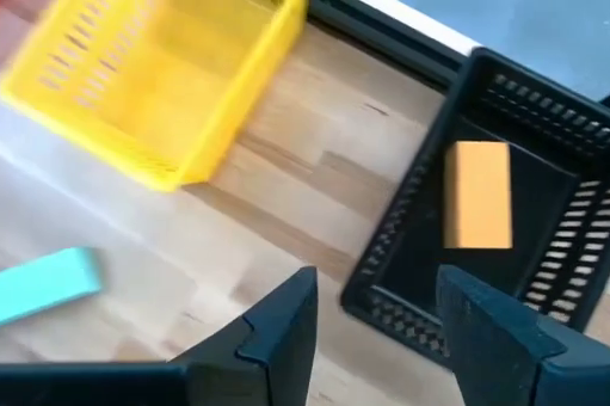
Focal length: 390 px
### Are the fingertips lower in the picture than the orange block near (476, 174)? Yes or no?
Yes

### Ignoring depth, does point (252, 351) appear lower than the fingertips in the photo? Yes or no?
Yes

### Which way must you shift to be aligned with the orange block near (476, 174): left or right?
Right

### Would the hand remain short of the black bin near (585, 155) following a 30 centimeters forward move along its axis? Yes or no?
No

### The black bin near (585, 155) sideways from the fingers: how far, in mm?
133 millimeters to the right

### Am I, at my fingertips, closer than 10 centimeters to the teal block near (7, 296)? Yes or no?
No

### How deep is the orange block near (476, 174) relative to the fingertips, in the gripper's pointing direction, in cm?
11.6 centimeters

